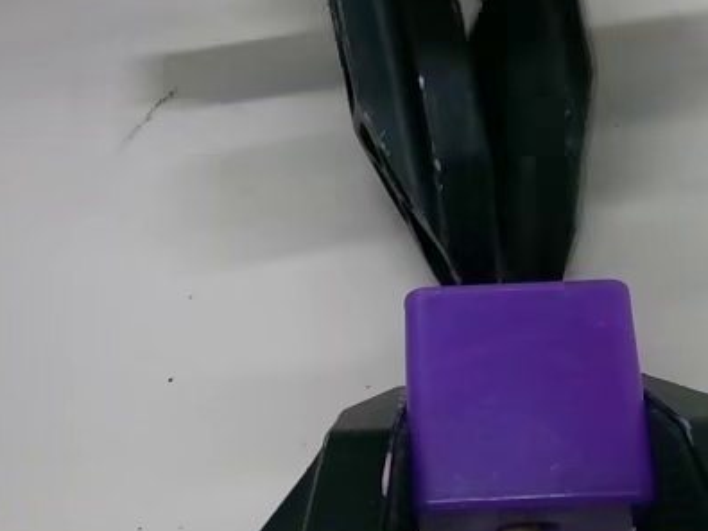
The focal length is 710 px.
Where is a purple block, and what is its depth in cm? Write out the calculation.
Pixel: (526, 399)
Edges: (522, 285), (533, 522)
Span in pixels = sqrt((533 - 522)^2 + (522 - 285)^2) = 237 px
Physical span: about 2.8 cm
Depth = focal length * physical span / span in pixels = 710 * 2.8 / 237 = 8.4 cm
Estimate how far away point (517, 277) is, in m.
0.100
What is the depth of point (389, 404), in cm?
8.8
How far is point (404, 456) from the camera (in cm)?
7.7
